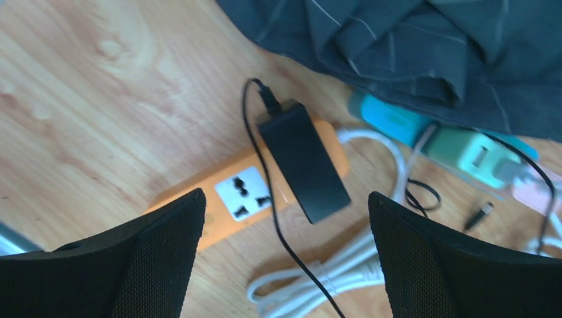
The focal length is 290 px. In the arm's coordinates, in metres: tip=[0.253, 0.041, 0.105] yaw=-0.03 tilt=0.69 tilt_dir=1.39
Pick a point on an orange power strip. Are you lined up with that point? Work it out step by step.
Orange power strip: at (223, 225)
Going straight down, the gripper lands at: (275, 169)
Offset right in the picture ≈ -0.040 m
Offset up in the picture ≈ -0.044 m
Picture right, in the arm's axes = (cos(yaw), sin(yaw)) = (cos(-0.03), sin(-0.03)) = (1.000, -0.030)
Picture up, in the arm's axes = (-sin(yaw), cos(yaw)) = (0.030, 1.000)
Move = offset right × picture right + offset up × picture up = -0.040 × (1.000, -0.030) + (-0.044) × (0.030, 1.000) = (-0.041, -0.043) m
Target = tip + move = (0.253, 0.041) + (-0.041, -0.043) = (0.212, -0.002) m
Distance to move = √((-0.041)² + (-0.043)²) = 0.059 m
Lined up (within 0.02 m)? 0.059 ≥ 0.02, so no
